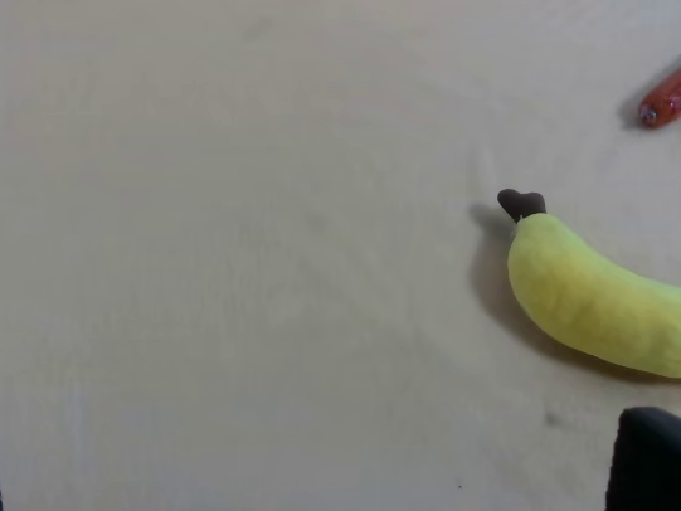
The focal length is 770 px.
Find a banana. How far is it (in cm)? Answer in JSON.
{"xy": [593, 295], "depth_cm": 39.3}
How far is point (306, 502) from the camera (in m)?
0.37
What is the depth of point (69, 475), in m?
0.37
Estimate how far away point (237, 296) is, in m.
0.43
